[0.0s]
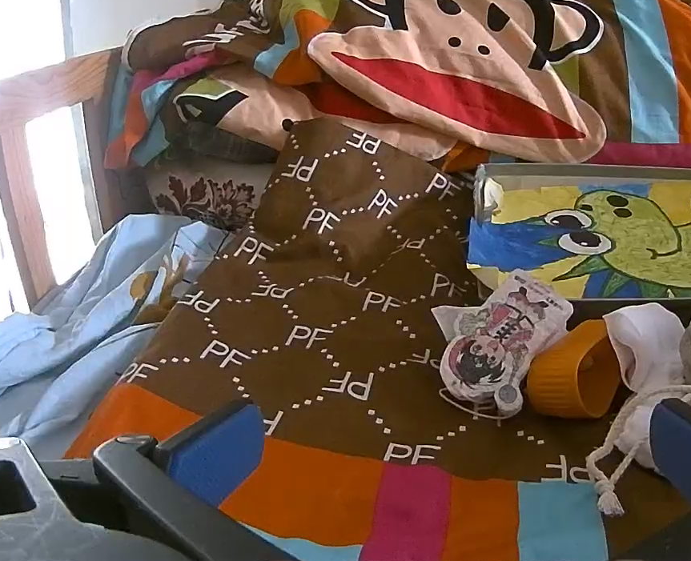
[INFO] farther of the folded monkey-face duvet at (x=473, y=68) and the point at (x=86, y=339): The folded monkey-face duvet at (x=473, y=68)
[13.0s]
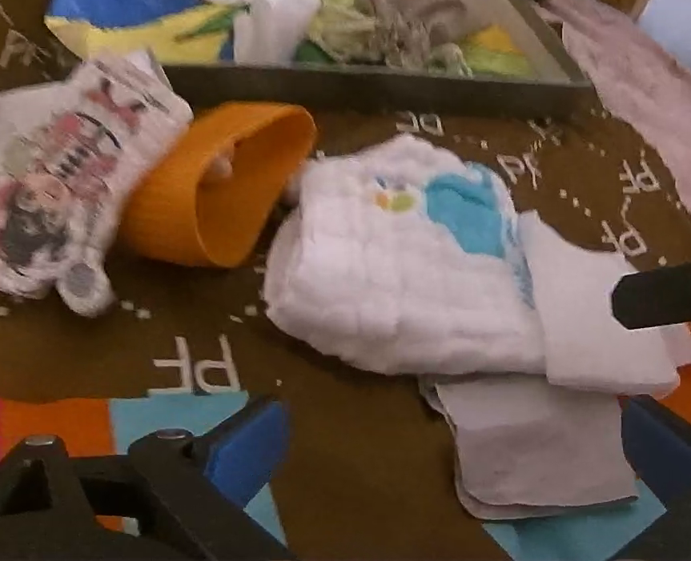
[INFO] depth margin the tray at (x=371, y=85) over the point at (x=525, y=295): 0.099 m
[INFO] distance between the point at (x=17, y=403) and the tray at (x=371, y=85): 0.253 m
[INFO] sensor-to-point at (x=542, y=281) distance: 0.242 m
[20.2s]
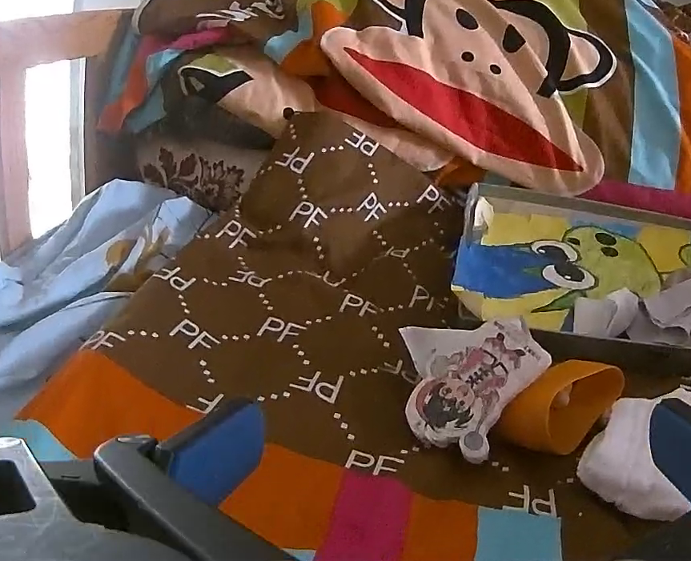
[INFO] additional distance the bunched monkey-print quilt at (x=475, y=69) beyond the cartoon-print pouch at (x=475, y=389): 0.273 m
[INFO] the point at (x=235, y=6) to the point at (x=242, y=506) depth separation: 0.437 m
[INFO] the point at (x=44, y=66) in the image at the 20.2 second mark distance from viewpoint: 0.578 m
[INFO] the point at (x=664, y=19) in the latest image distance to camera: 0.785 m
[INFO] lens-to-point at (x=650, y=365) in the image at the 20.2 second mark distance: 0.448 m
